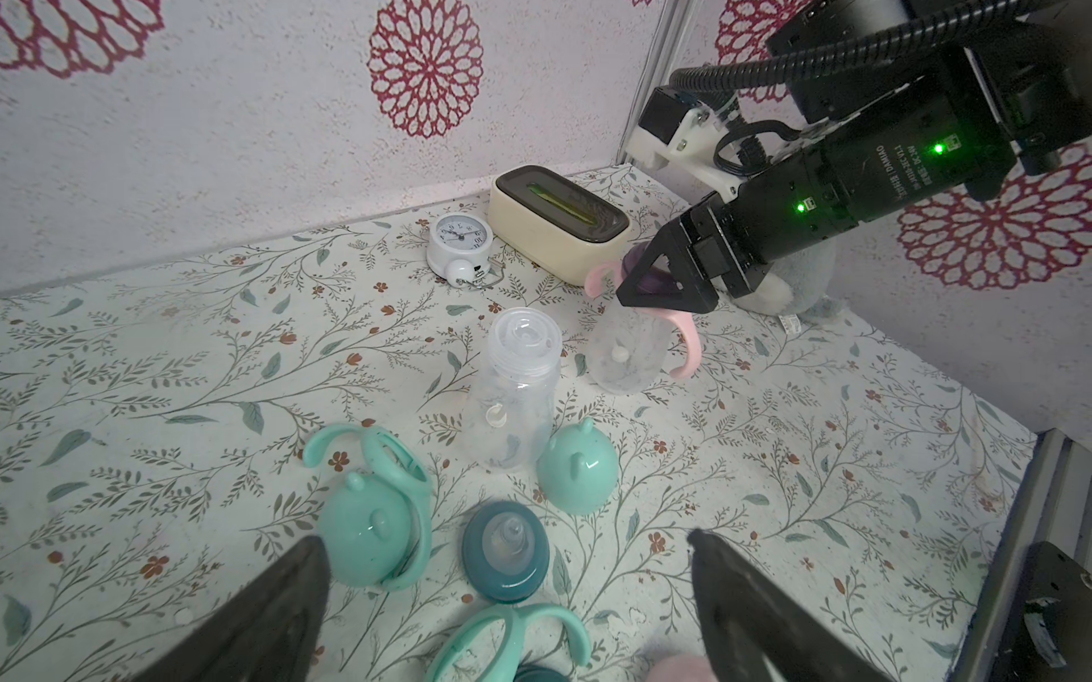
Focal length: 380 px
(1) How do the small white alarm clock @ (460, 235) and the bottle @ (509, 399) compare, which is closer to the camera?
Solution: The nearer one is the bottle.
(2) The bottle @ (509, 399) width in millimeters? Roughly is fine.
Solution: About 62 millimeters.
(3) How far from the small white alarm clock @ (460, 235) is the bottle @ (509, 399) in millimeters? Roughly is fine.
Solution: About 273 millimeters apart.
